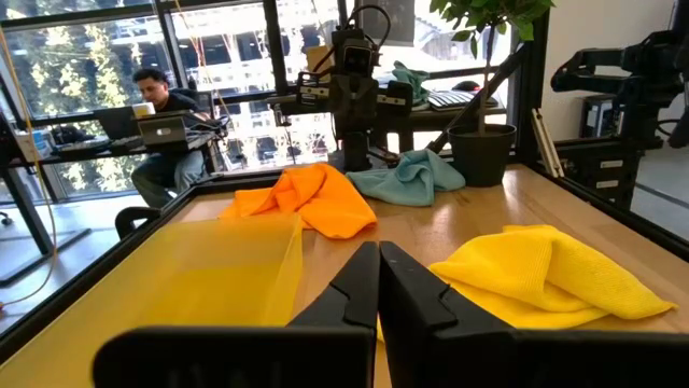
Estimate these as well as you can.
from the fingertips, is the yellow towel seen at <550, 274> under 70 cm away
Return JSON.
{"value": true}
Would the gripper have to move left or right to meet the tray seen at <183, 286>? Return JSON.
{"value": "left"}
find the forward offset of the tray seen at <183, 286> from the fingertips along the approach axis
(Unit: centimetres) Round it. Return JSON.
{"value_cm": 28}
